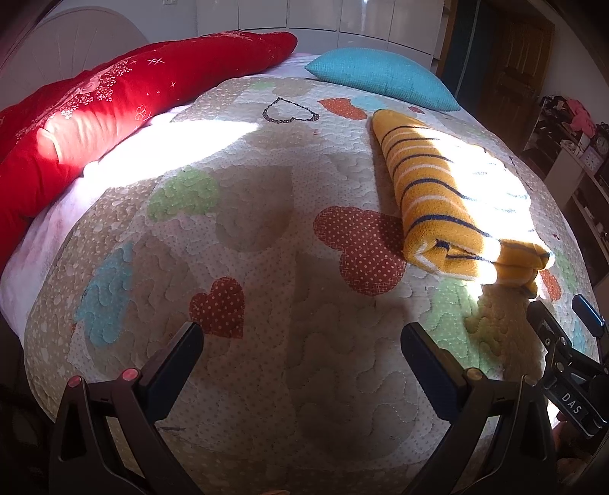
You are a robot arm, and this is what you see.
**Question:** Work out whether the surface at (333, 444) or the surface at (160, 309) is the more distant one.
**Answer:** surface at (160, 309)

**Question:** distance from the surface at (259, 240) to the surface at (432, 320) in cm? Just the number.
**Answer:** 15.1

**Question:** How far from the camera would you say the surface at (483, 322) is in cm? Just the number.
**Answer:** 14.9

**Question:** Camera distance of the surface at (241, 192) in cm? Just the number.
**Answer:** 22.7

**Question:** what is distance of the surface at (259, 240) to the camera
(Unit: cm) Just the number.
**Answer:** 19.1

